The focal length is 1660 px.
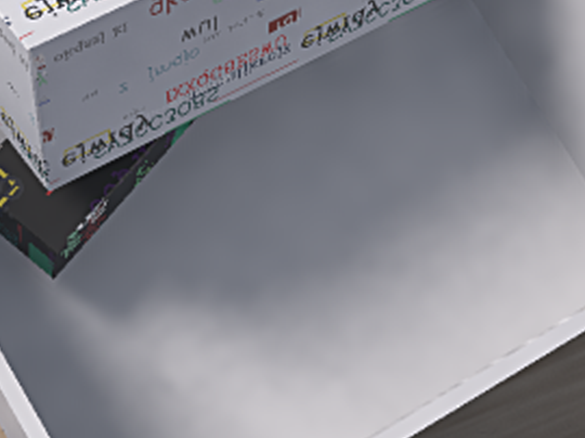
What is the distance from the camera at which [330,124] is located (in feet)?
2.21

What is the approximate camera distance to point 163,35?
539 millimetres

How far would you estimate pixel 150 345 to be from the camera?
25.19 inches

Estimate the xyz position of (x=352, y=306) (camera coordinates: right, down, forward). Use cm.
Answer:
(2.4, 3.5, 65.6)

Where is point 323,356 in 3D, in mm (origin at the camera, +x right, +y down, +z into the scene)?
(12, 54, 650)

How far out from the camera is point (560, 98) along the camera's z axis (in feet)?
2.19

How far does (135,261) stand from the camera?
0.65m

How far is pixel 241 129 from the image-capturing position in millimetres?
666

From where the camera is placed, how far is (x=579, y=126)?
0.67m

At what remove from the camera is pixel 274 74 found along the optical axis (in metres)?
0.59

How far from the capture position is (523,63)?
26.86 inches
